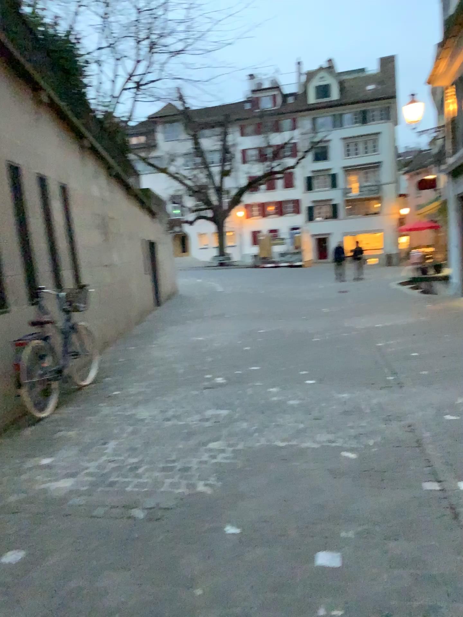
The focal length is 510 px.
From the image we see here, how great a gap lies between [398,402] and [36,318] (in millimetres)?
3409

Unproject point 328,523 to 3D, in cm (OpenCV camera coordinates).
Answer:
(50, 113, 262)

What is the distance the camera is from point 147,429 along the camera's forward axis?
4.11 m

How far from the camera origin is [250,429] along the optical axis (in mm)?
4035

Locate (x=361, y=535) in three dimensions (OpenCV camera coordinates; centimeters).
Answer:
(64, 114, 250)

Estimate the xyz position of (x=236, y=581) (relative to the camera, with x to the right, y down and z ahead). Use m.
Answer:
(0.02, 1.19, 2.18)

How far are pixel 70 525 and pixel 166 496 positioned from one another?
555mm

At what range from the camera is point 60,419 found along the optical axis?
444 centimetres

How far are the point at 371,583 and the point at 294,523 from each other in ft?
1.80

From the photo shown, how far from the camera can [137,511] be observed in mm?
2805

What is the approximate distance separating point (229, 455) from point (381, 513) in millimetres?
1154

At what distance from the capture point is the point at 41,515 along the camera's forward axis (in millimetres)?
2773

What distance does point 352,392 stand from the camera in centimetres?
486

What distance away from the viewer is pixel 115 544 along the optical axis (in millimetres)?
2484

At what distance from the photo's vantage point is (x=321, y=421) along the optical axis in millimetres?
4152

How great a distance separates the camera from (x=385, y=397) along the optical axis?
185 inches
